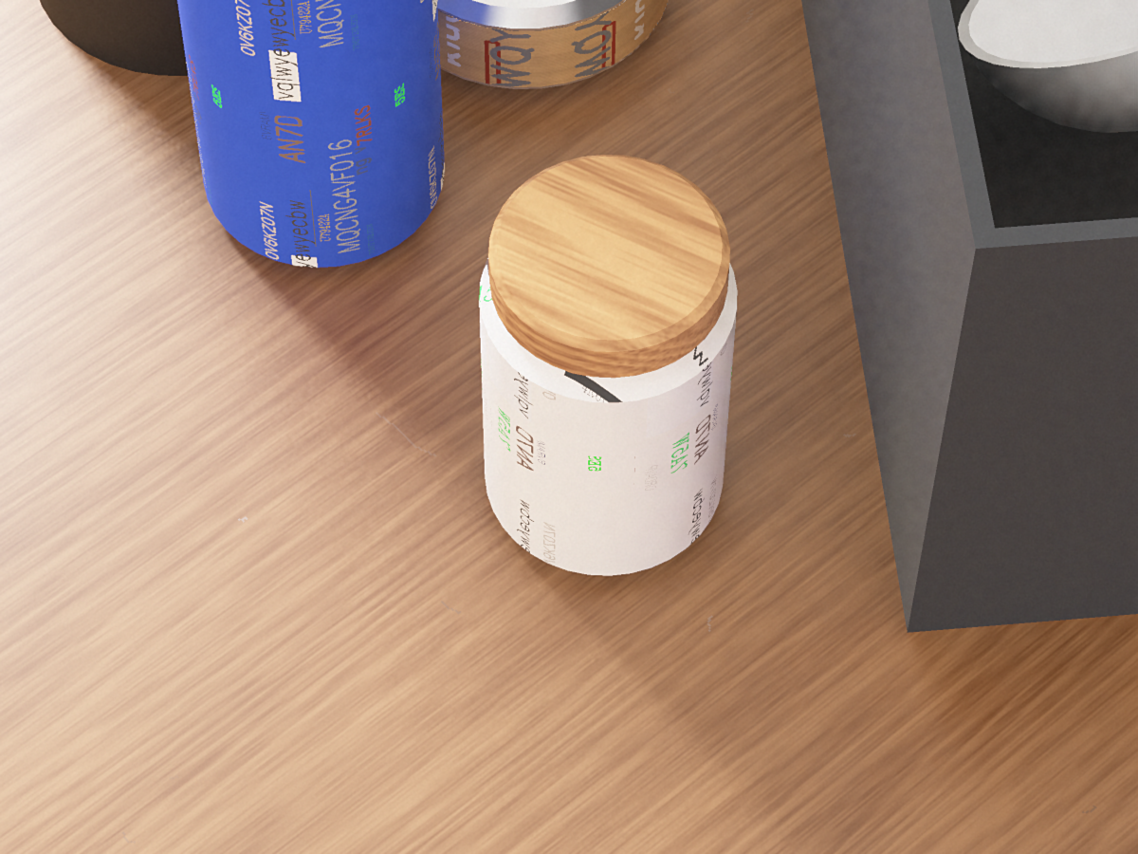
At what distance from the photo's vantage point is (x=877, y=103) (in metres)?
0.870

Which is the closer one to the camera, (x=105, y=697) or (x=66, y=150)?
(x=105, y=697)

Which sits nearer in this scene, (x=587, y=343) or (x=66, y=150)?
(x=587, y=343)

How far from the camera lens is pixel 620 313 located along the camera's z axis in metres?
0.812

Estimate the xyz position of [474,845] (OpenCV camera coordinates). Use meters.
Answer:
(-0.023, 0.104, 0.856)

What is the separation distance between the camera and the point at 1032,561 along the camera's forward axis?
0.864 metres

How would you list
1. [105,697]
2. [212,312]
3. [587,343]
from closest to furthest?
[587,343]
[105,697]
[212,312]

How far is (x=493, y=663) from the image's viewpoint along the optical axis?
884 millimetres

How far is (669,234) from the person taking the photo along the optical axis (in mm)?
824

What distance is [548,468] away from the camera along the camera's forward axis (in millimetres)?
853

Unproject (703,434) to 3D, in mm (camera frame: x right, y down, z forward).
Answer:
(33, 2, 854)

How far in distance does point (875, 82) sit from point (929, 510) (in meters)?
0.112

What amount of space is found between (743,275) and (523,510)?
0.365 feet

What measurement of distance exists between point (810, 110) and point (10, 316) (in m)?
0.231

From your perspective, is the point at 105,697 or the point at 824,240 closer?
the point at 105,697

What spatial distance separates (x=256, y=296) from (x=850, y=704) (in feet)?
0.658

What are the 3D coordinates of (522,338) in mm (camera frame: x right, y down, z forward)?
(-11, -21, 819)

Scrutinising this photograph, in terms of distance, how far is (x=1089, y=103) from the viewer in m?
0.886

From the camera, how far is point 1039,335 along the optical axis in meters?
0.777

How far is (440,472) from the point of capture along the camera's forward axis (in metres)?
0.915

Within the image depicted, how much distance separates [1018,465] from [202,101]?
23.8 centimetres

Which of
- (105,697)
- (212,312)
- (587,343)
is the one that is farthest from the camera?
(212,312)

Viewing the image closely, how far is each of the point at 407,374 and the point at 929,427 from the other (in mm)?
167
